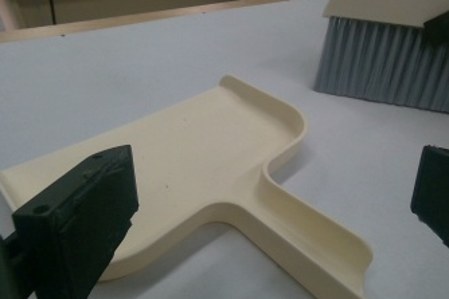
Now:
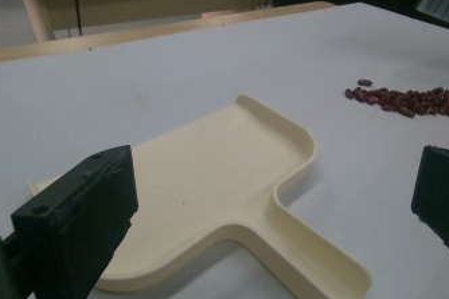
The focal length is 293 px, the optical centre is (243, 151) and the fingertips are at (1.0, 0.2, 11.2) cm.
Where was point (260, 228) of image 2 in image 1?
[250, 206]
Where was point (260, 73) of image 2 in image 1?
[244, 56]
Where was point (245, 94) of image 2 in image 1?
[230, 75]
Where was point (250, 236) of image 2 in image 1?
[240, 214]
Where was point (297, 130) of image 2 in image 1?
[286, 109]
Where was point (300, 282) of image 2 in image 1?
[297, 259]
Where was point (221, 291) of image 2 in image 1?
[209, 274]
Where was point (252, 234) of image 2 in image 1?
[243, 211]
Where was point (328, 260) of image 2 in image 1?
[326, 237]
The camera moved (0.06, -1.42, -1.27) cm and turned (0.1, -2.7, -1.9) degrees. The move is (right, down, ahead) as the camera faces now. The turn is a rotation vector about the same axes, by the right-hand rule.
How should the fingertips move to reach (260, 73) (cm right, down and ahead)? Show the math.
Match in image 1: (244, 56)
Lens distortion: small
Corrected for the turn = (244, 56) rotated by (-0.1, 2.7, 1.9) degrees = (261, 57)
Parallax in y = 57 - 73 = -16 px
Pixels from centre = 57 - 151 = -94 px
Depth = (focal length × move down - pixels from centre × move ahead) / parallax = (293 × (-1.42) - (-94) × (-1.27)) / (-16) = (-416.06 - 119.38) / (-16) = -535.44 / (-16) = 33.5 cm
Right of the camera = (x - centre x) × depth / focal length = (260 - 243) × 33.5 / 293 = 1.9 cm
Down from the camera = (y - centre y) × depth / focal length = (73 - 151) × 33.5 / 293 = -8.9 cm
Offset = (right, down, depth) - fingertips = (1.9, -8.9, 33.5) - (1.0, 0.2, 11.2) = (0.9, -9.1, 22.3) cm
Would closing now pinch that exact spot? no
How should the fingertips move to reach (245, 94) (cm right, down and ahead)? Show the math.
Match in image 1: (230, 75)
Lens distortion: small
Corrected for the turn = (230, 75) rotated by (-0.1, 2.7, 1.9) degrees = (246, 75)
Parallax in y = 75 - 94 = -19 px
Pixels from centre = 75 - 151 = -76 px
Depth = (focal length × move down - pixels from centre × move ahead) / parallax = (293 × (-1.42) - (-76) × (-1.27)) / (-19) = (-416.06 - 96.52) / (-19) = -512.58 / (-19) = 27.0 cm
Right of the camera = (x - centre x) × depth / focal length = (245 - 243) × 27.0 / 293 = 0.2 cm
Down from the camera = (y - centre y) × depth / focal length = (94 - 151) × 27.0 / 293 = -5.3 cm
Offset = (right, down, depth) - fingertips = (0.2, -5.3, 27.0) - (1.0, 0.2, 11.2) = (-0.8, -5.5, 15.8) cm
Would closing now pinch that exact spot? no
